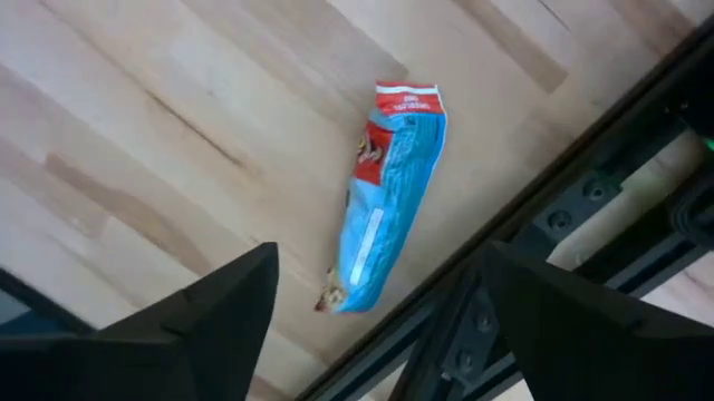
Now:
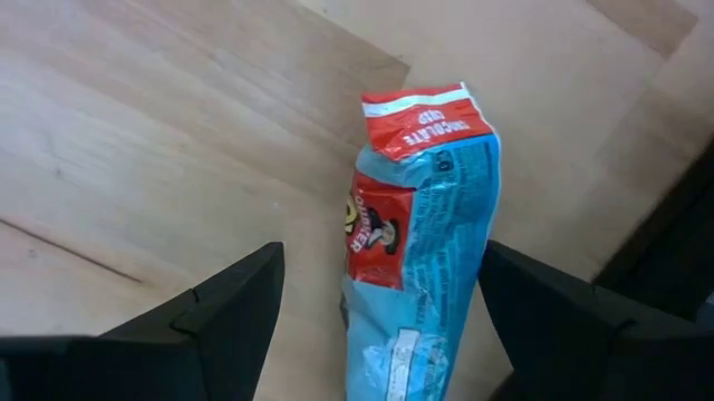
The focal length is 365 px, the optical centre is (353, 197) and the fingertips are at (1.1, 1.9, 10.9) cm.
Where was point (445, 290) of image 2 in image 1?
[402, 190]
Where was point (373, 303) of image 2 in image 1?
[363, 191]
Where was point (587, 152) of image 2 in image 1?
[500, 137]
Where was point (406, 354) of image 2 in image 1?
[376, 222]
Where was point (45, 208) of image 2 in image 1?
[198, 110]
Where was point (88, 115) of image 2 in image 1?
[234, 63]
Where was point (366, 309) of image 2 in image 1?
[359, 194]
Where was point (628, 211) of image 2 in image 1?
[522, 177]
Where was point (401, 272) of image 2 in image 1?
[380, 175]
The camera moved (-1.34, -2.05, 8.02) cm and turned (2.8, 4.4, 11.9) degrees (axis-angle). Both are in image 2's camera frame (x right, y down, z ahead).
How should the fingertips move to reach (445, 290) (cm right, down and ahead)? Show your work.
In image 1: (402, 190)
Lens distortion: small
Corrected for the turn = (402, 190) rotated by (-2.8, -4.4, -11.9) degrees = (373, 201)
Shift in y = 201 - 290 = -89 px
Pixels from centre = 201 - 197 = 4 px
Depth = (focal length · move down - pixels from centre · move ahead) / shift = (365 · (-2.05) - 4 · 8.02) / (-89) = (-748.25 - 32.08) / (-89) = -780.33 / (-89) = 8.8 cm
Right of the camera = (x - centre x) · depth / focal length = (445 - 353) · 8.8 / 365 = 2.2 cm
Down from the camera = (y - centre y) · depth / focal length = (290 - 197) · 8.8 / 365 = 2.2 cm
From the fingertips = (right, down, depth) - fingertips = (2.2, 2.2, 8.8) - (1.1, 1.9, 10.9) = (1.1, 0.3, -2.1) cm
Is that point where the fingertips would close? yes
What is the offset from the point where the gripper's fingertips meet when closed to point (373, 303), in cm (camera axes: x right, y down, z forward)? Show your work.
In image 1: (363, 191)
Lens distortion: small
Corrected for the turn = (363, 191) rotated by (-2.8, -4.4, -11.9) degrees = (336, 210)
Shift in y = 210 - 303 = -93 px
Pixels from centre = 210 - 197 = 13 px
Depth = (focal length · move down - pixels from centre · move ahead) / shift = (365 · (-2.05) - 13 · 8.02) / (-93) = (-748.25 - 104.26) / (-93) = -852.51 / (-93) = 9.2 cm
Right of the camera = (x - centre x) · depth / focal length = (373 - 353) · 9.2 / 365 = 0.5 cm
Down from the camera = (y - centre y) · depth / focal length = (303 - 197) · 9.2 / 365 = 2.7 cm
From the fingertips = (right, down, depth) - fingertips = (0.5, 2.7, 9.2) - (1.1, 1.9, 10.9) = (-0.6, 0.8, -1.7) cm
Is that point where the fingertips would close? yes
